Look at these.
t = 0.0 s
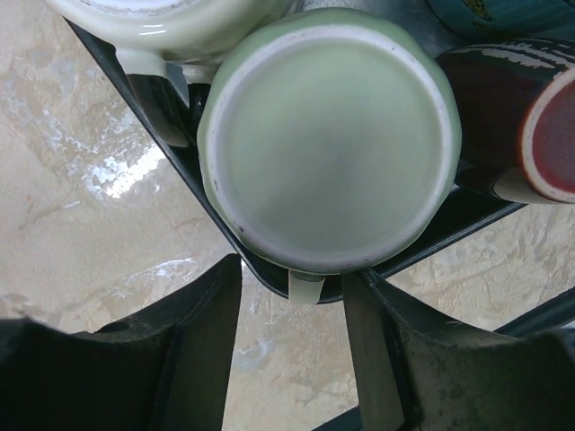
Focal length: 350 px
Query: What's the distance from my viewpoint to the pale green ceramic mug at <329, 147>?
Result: About 100 millimeters
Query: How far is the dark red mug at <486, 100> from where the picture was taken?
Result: About 116 millimeters
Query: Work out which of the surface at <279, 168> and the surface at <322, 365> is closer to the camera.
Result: The surface at <279, 168>
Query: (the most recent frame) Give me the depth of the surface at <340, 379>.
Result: About 243 millimeters
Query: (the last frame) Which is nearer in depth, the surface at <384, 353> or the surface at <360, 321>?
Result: The surface at <384, 353>
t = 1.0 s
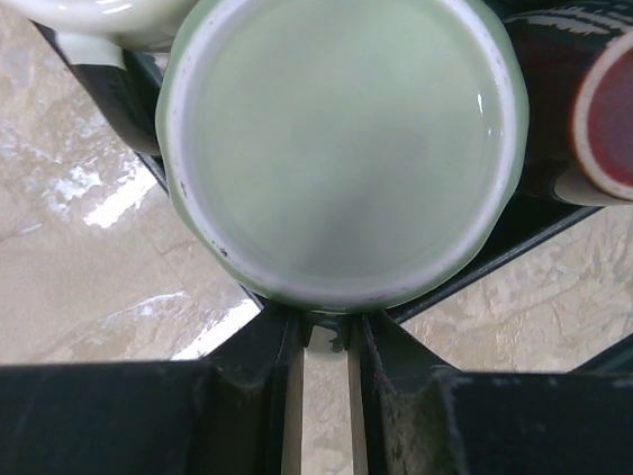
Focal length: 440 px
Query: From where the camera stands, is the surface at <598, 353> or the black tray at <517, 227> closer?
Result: The black tray at <517, 227>
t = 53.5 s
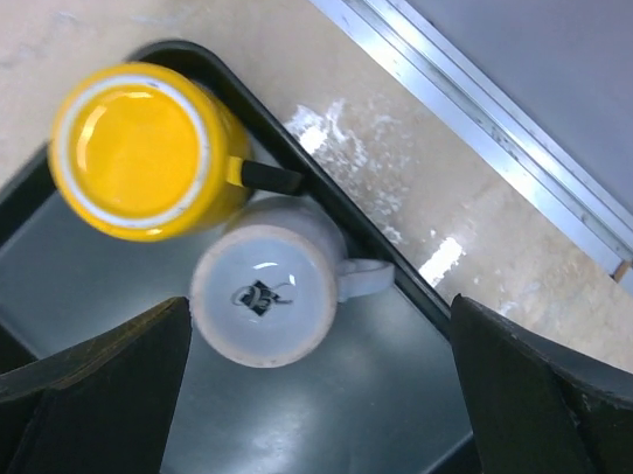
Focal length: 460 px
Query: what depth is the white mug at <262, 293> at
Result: About 214 millimeters
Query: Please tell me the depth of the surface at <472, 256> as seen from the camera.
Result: About 302 millimeters
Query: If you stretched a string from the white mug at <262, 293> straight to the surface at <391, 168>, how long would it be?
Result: About 130 millimeters
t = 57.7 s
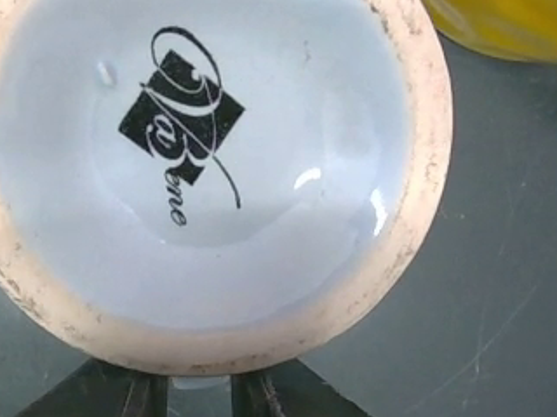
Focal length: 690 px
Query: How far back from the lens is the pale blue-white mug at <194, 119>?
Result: About 101 millimeters
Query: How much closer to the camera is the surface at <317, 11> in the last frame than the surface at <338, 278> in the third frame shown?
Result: 125 millimeters
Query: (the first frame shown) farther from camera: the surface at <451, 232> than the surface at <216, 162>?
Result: Yes
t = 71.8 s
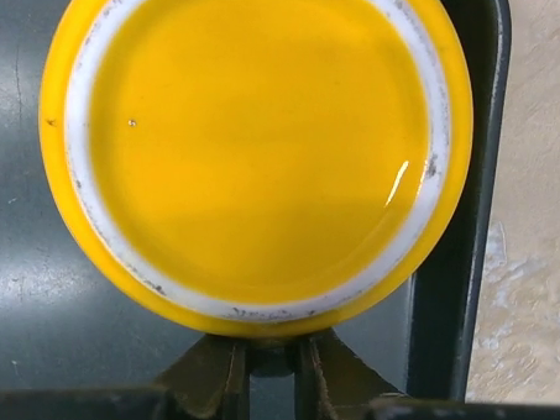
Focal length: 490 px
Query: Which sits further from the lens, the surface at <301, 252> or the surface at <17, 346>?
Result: The surface at <17, 346>
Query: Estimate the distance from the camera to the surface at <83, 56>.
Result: About 87 millimeters
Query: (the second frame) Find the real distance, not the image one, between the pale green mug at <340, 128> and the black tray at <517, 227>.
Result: About 118 millimeters
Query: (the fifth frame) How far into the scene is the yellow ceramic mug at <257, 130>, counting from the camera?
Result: About 91 millimeters
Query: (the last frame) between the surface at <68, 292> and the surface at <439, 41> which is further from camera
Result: The surface at <68, 292>
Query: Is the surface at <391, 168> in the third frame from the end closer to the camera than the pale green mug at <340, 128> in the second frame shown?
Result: No
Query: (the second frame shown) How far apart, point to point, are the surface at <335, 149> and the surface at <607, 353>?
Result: About 203 millimeters
